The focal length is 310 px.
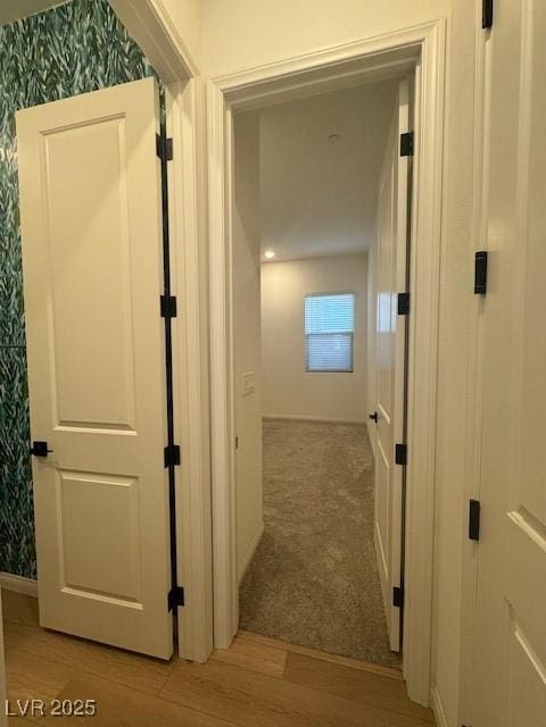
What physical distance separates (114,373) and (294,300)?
4.67 metres

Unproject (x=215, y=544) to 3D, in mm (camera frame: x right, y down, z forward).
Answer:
(-256, 809, 1375)

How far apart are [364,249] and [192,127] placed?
432 centimetres

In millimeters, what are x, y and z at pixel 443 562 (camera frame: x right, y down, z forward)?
(605, 710, 1098)

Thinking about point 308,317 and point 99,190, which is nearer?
point 99,190

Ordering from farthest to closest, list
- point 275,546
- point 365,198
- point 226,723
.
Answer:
point 365,198 > point 275,546 > point 226,723

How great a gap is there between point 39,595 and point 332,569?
1579 millimetres

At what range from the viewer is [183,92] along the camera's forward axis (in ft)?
3.99

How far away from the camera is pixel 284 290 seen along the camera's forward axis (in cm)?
570

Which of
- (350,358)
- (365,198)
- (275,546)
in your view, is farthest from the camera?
(350,358)

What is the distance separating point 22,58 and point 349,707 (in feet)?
10.6

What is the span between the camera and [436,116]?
1.08 m

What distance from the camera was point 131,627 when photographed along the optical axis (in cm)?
136

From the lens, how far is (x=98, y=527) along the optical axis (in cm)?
138

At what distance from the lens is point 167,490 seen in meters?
1.31

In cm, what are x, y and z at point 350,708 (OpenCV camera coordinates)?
(30, 132, 118)

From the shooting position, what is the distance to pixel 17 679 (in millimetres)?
1276

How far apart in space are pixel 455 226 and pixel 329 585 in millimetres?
1937

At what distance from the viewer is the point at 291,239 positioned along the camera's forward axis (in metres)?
4.50

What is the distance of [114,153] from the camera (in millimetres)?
1250

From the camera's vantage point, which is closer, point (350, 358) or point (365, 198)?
point (365, 198)

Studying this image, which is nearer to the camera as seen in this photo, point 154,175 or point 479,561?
point 479,561

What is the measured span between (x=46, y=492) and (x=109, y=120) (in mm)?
1635
